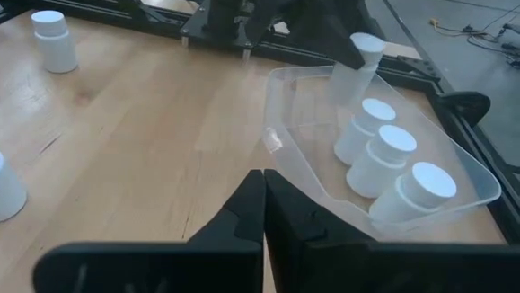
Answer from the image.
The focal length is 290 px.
The bottle seen at (56, 44) — how wide is it in reality? In centimeters, please. Tell me briefly.
Answer:
About 4.0 cm.
How far is the white cap seen at (49, 24) from the bottle seen at (56, 44)? In centimeters, please. Tell me briefly.
Answer:
approx 2.4 cm
distance camera the bottle seen at (56, 44)
In centimeters, please. Tell me briefly.
Answer:
Depth: 36.4 cm.
